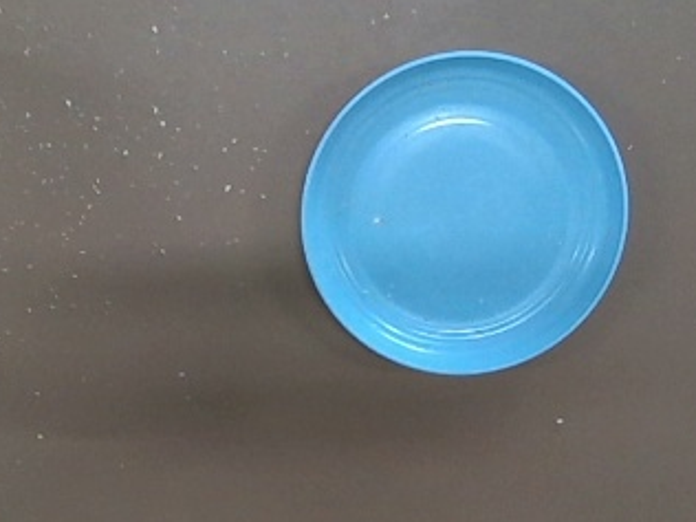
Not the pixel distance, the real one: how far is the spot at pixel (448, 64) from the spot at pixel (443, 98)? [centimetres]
2.1 centimetres.
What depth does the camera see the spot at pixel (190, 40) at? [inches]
20.5 inches.
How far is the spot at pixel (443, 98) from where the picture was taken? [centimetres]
52.3 centimetres.
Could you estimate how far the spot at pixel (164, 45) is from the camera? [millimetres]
521 millimetres.
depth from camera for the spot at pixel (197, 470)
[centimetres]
57.6 centimetres.
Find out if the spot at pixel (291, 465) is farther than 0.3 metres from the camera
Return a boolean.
True
